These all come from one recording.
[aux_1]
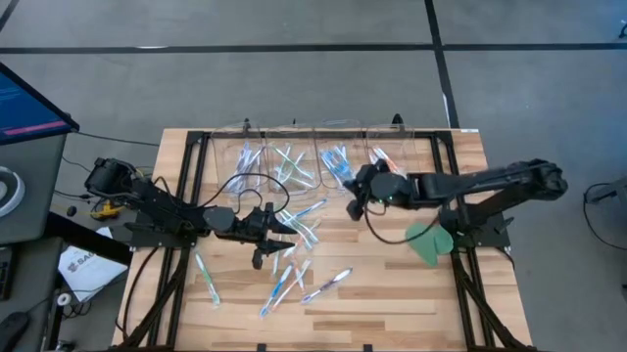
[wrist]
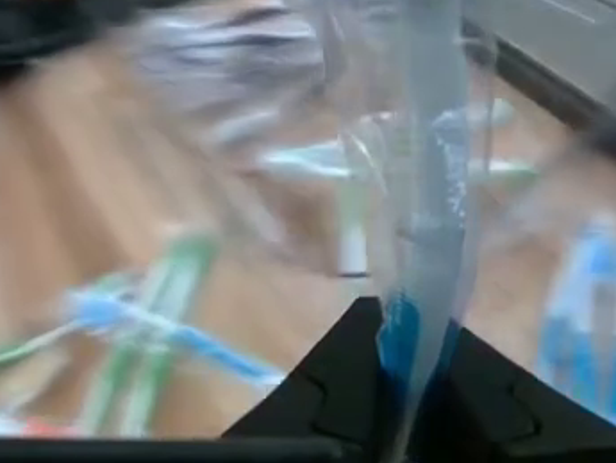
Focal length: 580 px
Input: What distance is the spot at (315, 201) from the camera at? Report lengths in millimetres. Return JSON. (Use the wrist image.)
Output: {"answer_mm": 408}
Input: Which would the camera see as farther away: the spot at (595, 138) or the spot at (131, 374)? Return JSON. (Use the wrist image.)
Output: {"answer": "spot at (595, 138)"}
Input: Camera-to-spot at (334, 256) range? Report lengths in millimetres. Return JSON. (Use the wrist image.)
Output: {"answer_mm": 378}
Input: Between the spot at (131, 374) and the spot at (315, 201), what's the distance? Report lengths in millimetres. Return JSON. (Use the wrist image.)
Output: {"answer_mm": 164}
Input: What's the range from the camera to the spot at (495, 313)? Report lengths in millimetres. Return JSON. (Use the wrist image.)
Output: {"answer_mm": 340}
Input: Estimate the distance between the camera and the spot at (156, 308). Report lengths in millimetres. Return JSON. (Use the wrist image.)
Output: {"answer_mm": 361}
